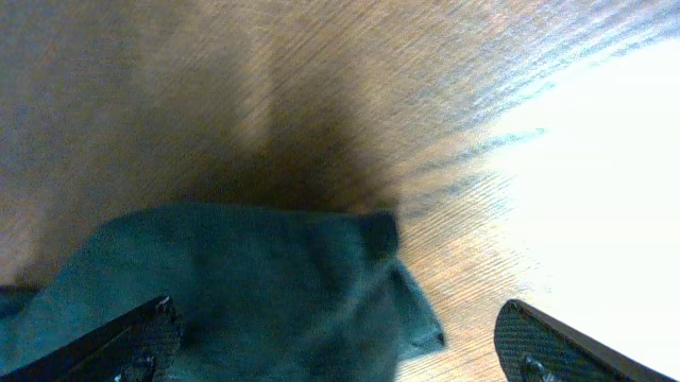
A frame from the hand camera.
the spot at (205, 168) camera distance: 13.9 centimeters
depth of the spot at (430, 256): 13.9 centimeters
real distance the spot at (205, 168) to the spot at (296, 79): 5.3 centimeters
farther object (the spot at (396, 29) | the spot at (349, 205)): The spot at (349, 205)
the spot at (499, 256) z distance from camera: 13.5 centimeters
